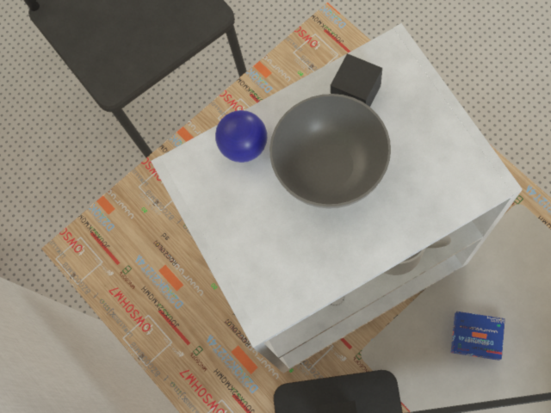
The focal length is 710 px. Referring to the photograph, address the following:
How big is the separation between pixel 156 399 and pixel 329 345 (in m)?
0.634

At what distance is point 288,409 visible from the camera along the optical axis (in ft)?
4.042

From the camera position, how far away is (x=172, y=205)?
1.379m

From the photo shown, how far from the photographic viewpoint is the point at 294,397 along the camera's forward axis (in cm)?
123.7

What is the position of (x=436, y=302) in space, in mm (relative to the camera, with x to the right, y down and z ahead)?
(293, 174, 1271)

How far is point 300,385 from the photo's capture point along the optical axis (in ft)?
4.075

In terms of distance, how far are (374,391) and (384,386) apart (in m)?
0.019

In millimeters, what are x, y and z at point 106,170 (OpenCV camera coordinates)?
(-546, -116, 2301)

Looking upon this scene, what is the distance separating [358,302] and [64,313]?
80.7 cm

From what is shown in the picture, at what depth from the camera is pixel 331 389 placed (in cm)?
123.5

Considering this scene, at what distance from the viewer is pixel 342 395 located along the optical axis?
123.0 cm

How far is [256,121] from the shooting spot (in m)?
0.883

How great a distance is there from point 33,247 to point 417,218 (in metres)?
1.660

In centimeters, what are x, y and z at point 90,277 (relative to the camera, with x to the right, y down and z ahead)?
(-35.0, 13.5, 135.1)

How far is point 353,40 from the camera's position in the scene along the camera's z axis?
4.753 ft

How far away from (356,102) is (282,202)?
0.158 metres

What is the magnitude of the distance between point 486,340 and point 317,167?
520 millimetres

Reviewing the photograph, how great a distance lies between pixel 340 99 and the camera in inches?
34.73
